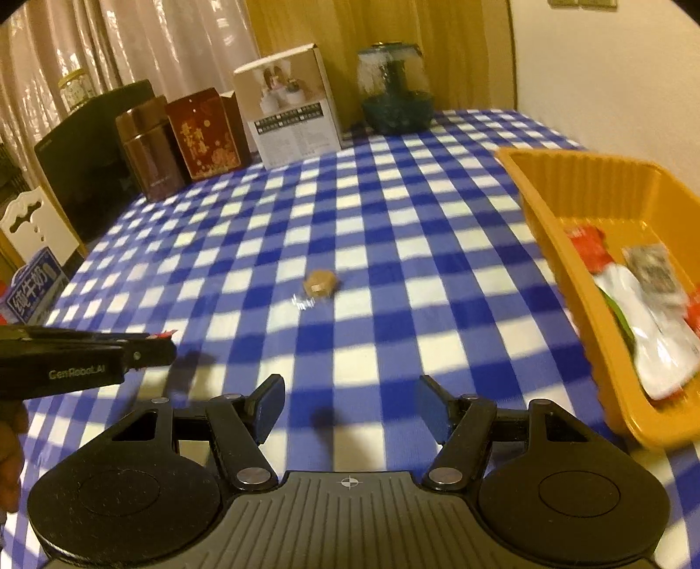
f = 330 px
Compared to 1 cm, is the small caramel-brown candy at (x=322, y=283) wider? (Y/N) Y.
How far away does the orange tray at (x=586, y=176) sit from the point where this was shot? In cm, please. 23.6
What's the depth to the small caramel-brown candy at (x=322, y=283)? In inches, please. 9.9
